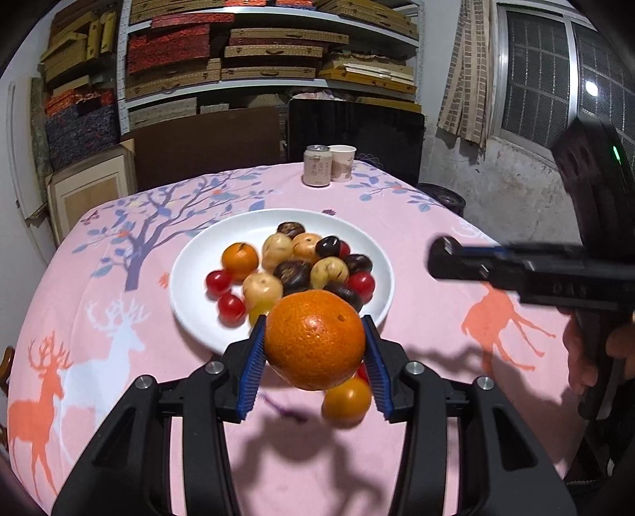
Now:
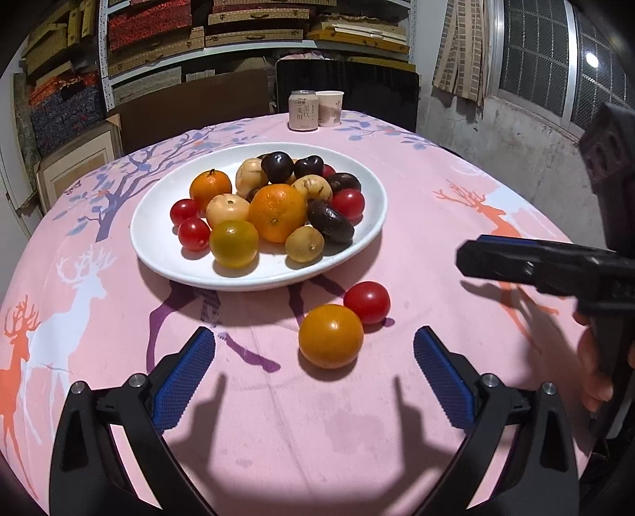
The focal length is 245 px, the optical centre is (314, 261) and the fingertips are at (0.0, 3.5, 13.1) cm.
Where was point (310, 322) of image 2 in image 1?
[334, 393]
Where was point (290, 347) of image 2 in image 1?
[315, 405]
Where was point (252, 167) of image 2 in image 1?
[278, 244]
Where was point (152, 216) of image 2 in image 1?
[185, 278]
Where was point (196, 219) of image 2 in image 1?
[231, 292]
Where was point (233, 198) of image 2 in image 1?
[265, 276]
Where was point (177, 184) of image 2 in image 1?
[206, 247]
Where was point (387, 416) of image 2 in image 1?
[386, 454]
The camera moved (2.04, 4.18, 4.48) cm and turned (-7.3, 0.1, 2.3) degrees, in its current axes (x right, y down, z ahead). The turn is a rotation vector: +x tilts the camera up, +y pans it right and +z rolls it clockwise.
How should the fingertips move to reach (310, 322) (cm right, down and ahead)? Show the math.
Same point in image 1: (334, 393)
Lens distortion: too large to triangulate
Estimated depth: about 12.7 cm
Right of the camera = (x - centre x) * depth / focal length = (310 - 314) * 12.7 / 245 = -0.2 cm
Down from the camera = (y - centre y) * depth / focal length = (322 - 261) * 12.7 / 245 = 3.2 cm
Offset = (right, down, depth) - fingertips = (-0.2, 3.2, 12.7) - (0.0, 3.5, 13.1) = (-0.2, -0.3, -0.4) cm
Between the fingers? yes
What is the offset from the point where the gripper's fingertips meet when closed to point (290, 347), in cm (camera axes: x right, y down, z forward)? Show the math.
Same point in image 1: (315, 405)
Lens distortion: too large to triangulate
Estimated depth: about 15.0 cm
Right of the camera: about -1.5 cm
Down from the camera: about 5.5 cm
Offset = (right, down, depth) - fingertips = (-1.5, 5.5, 15.0) - (0.0, 3.5, 13.1) = (-1.5, 2.0, 1.9) cm
Between the fingers? no
